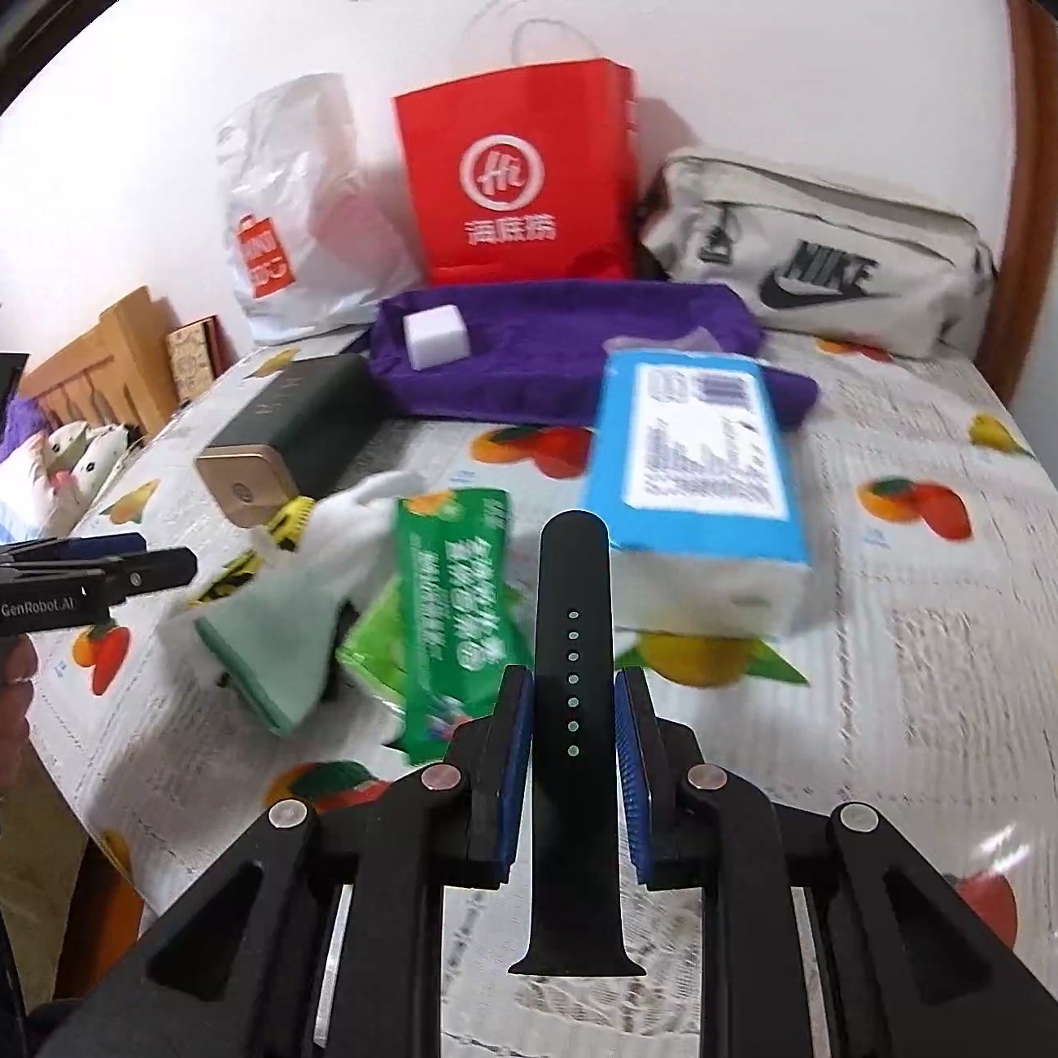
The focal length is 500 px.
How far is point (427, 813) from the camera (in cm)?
6.6
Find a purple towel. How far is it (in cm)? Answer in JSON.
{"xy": [552, 380], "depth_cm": 30.8}
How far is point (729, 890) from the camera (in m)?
0.051
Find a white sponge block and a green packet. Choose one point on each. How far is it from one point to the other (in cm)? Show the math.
White sponge block: at (434, 332), depth ≈ 39.1 cm
Green packet: at (461, 633), depth ≈ 18.4 cm
Offset across the image ≈ 23.4 cm
Depth offset = 39.1 − 18.4 = 20.7 cm
Straight-line distance = √(offset across the image² + depth offset²) = √(23.4² + 20.7²) = 31.2 cm
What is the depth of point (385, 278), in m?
0.485
